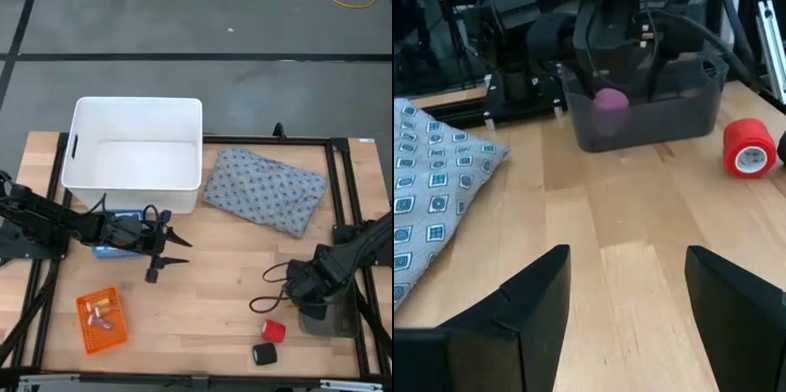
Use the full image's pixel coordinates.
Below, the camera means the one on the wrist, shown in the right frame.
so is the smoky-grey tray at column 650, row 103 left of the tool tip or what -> No
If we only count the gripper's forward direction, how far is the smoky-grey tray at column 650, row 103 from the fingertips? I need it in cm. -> 34.6
